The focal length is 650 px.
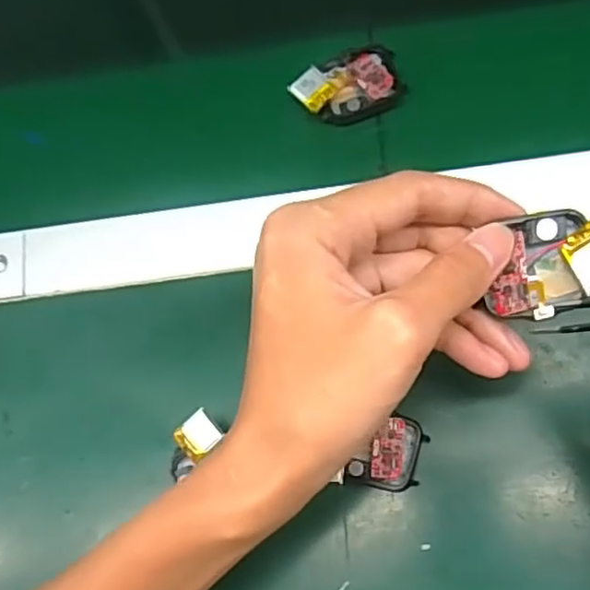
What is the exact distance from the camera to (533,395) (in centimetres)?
31.2

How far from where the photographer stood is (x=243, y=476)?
0.715ft

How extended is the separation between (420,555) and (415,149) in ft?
1.123

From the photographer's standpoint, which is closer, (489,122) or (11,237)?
(11,237)

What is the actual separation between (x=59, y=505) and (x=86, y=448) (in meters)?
0.033

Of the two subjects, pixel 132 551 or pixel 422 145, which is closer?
pixel 132 551

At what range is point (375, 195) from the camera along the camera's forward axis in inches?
9.20

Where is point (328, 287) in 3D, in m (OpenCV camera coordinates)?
(0.012, -0.001, 0.219)

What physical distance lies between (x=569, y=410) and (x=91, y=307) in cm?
26.2

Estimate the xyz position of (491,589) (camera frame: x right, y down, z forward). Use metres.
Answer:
(0.096, 0.143, 0.288)

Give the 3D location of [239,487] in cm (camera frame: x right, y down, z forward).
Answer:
(-1.9, 6.6, 21.7)

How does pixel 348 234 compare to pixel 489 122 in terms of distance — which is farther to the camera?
pixel 489 122

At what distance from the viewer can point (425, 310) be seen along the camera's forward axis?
0.210m

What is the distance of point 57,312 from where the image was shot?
0.384 metres

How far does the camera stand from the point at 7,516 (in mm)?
349

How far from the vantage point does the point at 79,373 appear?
36.7 centimetres

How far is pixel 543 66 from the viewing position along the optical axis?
490mm

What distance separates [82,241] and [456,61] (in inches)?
11.96

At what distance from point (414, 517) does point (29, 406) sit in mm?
216

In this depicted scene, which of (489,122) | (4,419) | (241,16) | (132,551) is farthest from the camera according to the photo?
(241,16)

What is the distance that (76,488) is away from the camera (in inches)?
13.68

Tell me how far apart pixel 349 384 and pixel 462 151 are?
0.376m

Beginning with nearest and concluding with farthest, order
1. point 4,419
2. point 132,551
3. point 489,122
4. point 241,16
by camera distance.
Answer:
point 132,551, point 4,419, point 489,122, point 241,16
